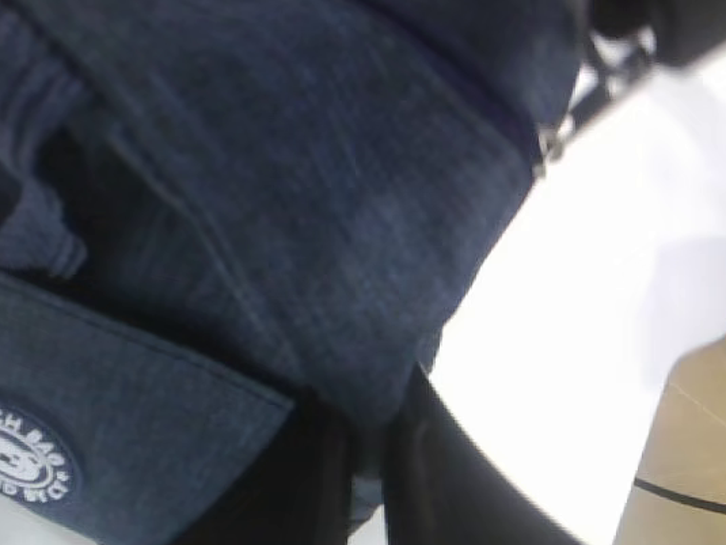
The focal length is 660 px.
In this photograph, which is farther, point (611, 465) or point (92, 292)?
point (611, 465)

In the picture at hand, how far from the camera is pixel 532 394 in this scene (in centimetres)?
29.5

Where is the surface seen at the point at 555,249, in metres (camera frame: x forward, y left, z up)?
(0.324, -0.093, 0.011)

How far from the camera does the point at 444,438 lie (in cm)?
9.2

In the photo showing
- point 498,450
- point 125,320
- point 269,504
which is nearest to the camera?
point 269,504

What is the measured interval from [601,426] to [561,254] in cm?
8.0

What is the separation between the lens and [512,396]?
28.9 cm

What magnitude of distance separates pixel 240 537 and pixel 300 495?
0.010m

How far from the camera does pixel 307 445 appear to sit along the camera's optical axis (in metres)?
0.089

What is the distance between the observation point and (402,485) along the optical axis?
0.270ft

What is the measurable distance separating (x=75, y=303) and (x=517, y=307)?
223mm

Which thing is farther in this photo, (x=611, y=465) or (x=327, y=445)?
(x=611, y=465)

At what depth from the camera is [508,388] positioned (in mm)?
289

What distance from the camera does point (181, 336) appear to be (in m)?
0.112

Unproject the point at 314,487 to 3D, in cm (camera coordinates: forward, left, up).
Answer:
(8.0, 0.6, -2.5)

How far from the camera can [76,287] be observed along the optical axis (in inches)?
4.48

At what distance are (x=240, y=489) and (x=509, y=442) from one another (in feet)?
0.725

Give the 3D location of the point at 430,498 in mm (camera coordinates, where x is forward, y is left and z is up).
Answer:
(77, -8, -25)

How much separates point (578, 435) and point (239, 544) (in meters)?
0.263

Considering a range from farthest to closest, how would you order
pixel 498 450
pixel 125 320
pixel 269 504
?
pixel 498 450
pixel 125 320
pixel 269 504

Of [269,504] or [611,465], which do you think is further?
[611,465]

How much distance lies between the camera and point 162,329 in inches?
4.44
